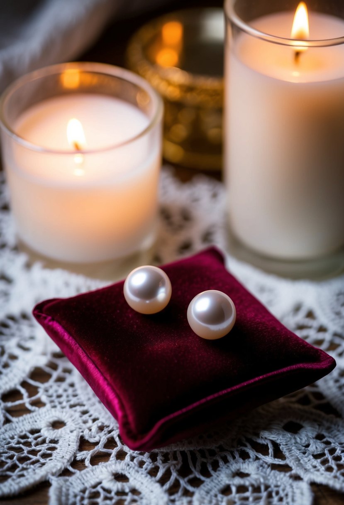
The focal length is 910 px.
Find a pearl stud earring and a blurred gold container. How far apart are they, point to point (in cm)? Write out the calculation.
Pearl stud earring: at (147, 289), depth ≈ 22.1 cm
Blurred gold container: at (185, 82), depth ≈ 28.7 cm
Difference in the image plane ≈ 6.4 cm
Depth difference = 28.7 - 22.1 = 6.6 cm
Distance = √(difference in the image plane² + depth difference²) = √(6.4² + 6.6²) = 9.2 cm
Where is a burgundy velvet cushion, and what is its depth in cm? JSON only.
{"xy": [176, 359], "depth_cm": 21.6}
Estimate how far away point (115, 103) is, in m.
0.271
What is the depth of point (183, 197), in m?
0.296
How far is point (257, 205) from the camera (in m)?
0.262
